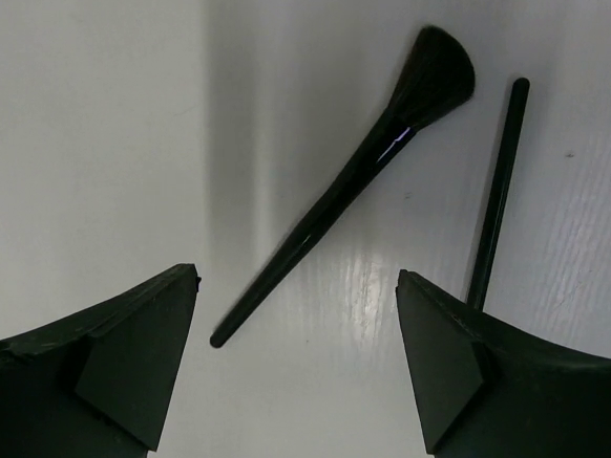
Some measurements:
The camera is separated from the spot at pixel (240, 262) by 20cm.
The camera is separated from the spot at pixel (527, 208) by 17cm.
The camera is separated from the spot at pixel (602, 231) by 16cm.
The camera is separated from the spot at pixel (502, 51) by 15cm.
The camera is separated from the spot at pixel (153, 419) by 11cm.
The camera is separated from the spot at pixel (66, 6) by 18cm.
The camera sees the spot at pixel (366, 448) at a depth of 22cm.
The distance separating the spot at pixel (366, 448) and the spot at pixel (240, 262) is roughly 12cm.
